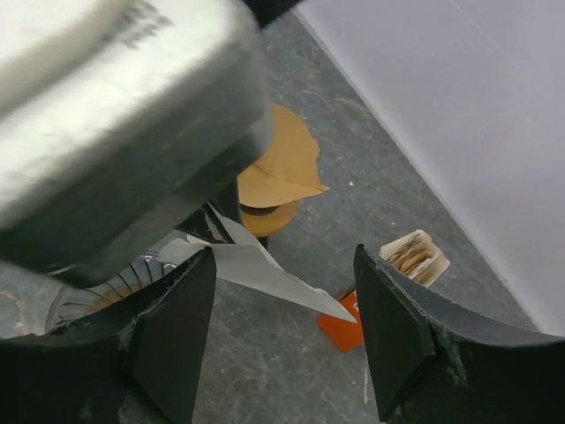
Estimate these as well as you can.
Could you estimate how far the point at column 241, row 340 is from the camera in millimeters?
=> 483 mm.
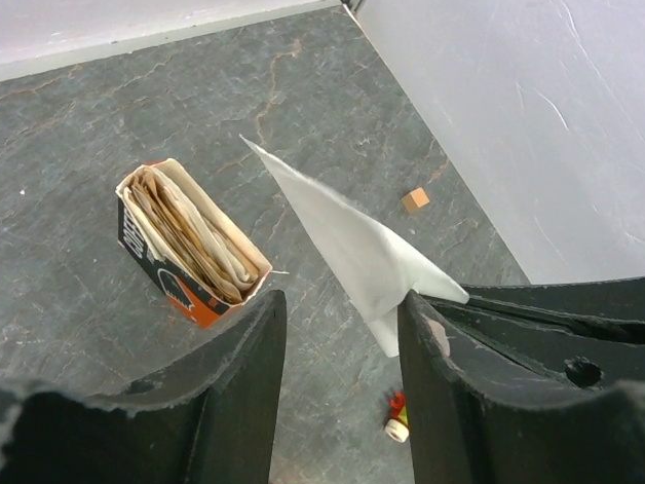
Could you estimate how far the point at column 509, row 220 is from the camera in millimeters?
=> 705 mm.
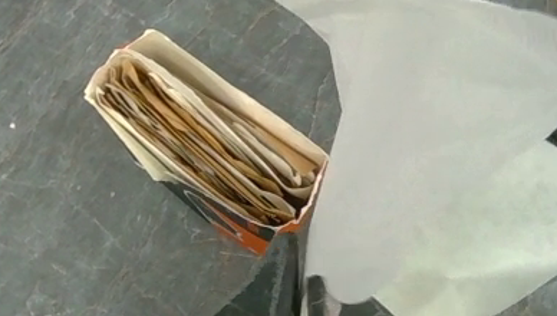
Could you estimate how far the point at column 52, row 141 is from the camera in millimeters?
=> 483 mm.
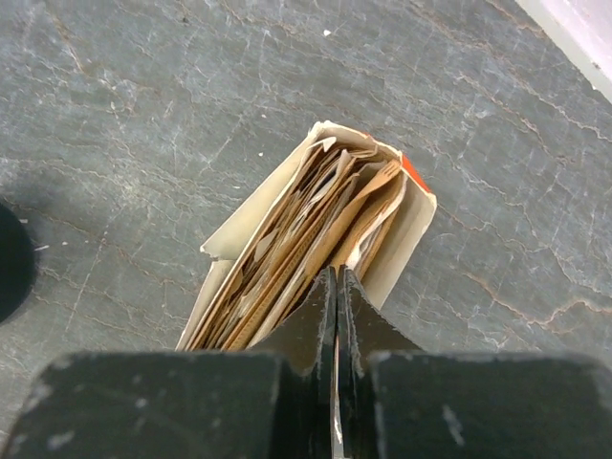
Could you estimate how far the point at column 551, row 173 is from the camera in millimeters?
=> 301 mm.
